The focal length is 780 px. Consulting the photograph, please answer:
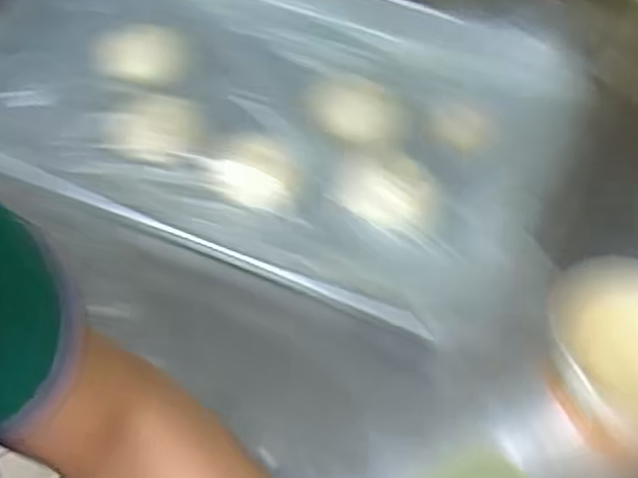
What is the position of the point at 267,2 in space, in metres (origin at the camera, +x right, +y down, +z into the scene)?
(-0.063, -0.289, 0.945)

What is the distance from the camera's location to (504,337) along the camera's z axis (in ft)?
2.040

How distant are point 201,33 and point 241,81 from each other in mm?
114

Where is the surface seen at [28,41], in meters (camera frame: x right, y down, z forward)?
(-0.323, -0.221, 0.860)

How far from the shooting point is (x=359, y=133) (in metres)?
0.815

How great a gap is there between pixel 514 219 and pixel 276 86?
29.7 cm

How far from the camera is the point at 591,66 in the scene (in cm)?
79.2

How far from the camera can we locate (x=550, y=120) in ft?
2.541

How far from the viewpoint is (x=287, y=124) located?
0.800 metres

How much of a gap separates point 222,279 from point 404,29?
0.384m

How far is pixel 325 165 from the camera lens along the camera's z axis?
2.572 feet

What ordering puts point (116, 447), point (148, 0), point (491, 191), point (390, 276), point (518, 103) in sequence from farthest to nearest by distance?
point (148, 0) → point (518, 103) → point (491, 191) → point (390, 276) → point (116, 447)

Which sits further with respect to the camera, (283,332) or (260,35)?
(260,35)

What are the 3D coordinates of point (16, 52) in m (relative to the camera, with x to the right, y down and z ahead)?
(-0.333, -0.206, 0.851)

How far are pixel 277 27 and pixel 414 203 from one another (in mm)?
309

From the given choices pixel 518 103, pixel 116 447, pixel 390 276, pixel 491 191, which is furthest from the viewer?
pixel 518 103

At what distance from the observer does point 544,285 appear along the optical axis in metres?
0.632

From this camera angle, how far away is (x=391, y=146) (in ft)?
2.639

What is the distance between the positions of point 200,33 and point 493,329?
1.636 ft

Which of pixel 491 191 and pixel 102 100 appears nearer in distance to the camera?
pixel 491 191

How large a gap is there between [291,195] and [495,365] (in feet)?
0.818

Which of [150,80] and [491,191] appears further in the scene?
[150,80]

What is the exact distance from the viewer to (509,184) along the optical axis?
739 mm
